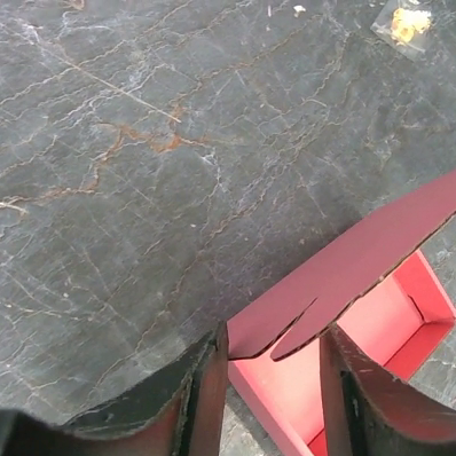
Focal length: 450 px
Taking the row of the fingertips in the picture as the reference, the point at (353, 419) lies below it.
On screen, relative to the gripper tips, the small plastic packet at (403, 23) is higher.
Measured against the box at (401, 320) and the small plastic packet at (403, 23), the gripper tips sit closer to the box.
